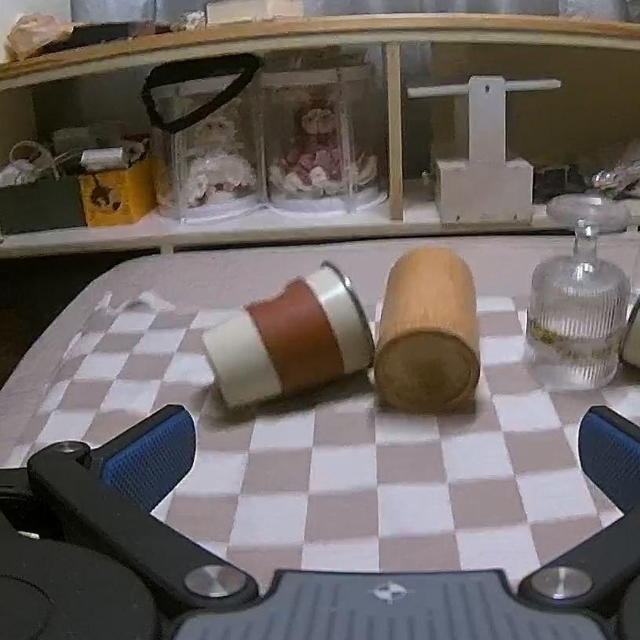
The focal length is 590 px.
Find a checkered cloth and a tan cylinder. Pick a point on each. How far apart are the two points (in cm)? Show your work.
Checkered cloth: pixel (326, 478), depth ≈ 32.5 cm
Tan cylinder: pixel (426, 333), depth ≈ 35.5 cm
Difference across the image ≈ 10.2 cm
Depth difference = 35.5 - 32.5 = 3.0 cm
Straight-line distance = √(difference across the image² + depth difference²) = √(10.2² + 3.0²) = 10.6 cm
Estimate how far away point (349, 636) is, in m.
0.052
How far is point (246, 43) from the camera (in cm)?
71.1
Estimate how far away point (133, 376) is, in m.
0.414
